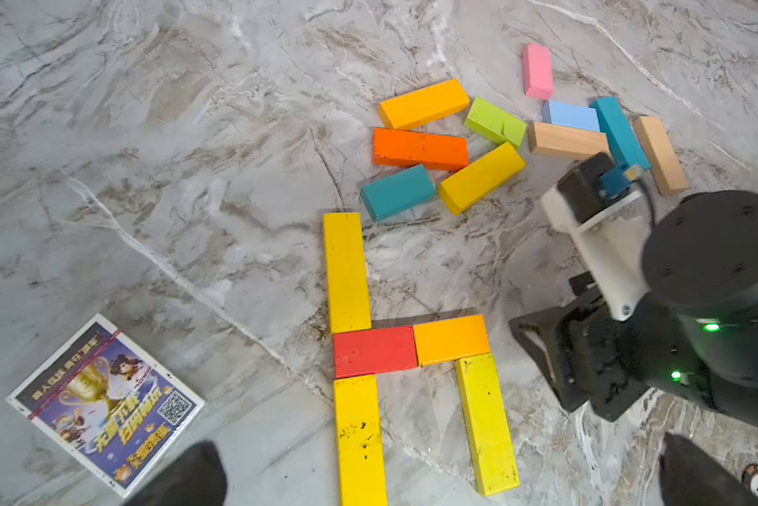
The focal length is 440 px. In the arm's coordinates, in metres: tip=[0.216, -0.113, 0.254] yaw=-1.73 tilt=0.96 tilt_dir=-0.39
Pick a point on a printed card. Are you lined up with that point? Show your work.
Printed card: at (105, 406)
Spot straight below the gripper: (331, 448)
Error right in the image ≈ -0.138 m
Error up in the image ≈ 0.023 m
Image right, in the arm's axes = (cos(yaw), sin(yaw)) = (cos(-1.73), sin(-1.73)) = (-0.159, -0.987)
Image up, in the arm's axes = (-sin(yaw), cos(yaw)) = (0.987, -0.159)
Move = error right × image right + error up × image up = -0.138 × (-0.159, -0.987) + 0.023 × (0.987, -0.159) = (0.045, 0.133) m
New position = tip + move = (0.216, -0.113) + (0.045, 0.133) = (0.261, 0.020) m
Length of the move = √(0.045² + 0.133²) = 0.140 m
Lined up (within 0.02 m)? 0.140 ≥ 0.02, so no
